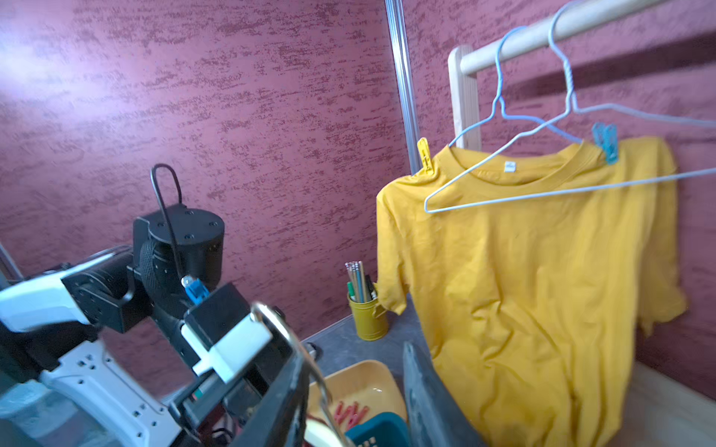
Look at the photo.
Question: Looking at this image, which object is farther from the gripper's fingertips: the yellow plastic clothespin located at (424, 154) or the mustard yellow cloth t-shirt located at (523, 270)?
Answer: the mustard yellow cloth t-shirt

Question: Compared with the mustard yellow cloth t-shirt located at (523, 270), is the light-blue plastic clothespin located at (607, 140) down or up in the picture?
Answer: up

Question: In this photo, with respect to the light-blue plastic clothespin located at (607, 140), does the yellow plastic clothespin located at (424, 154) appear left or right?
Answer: left

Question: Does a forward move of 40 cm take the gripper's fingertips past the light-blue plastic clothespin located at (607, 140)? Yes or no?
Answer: yes

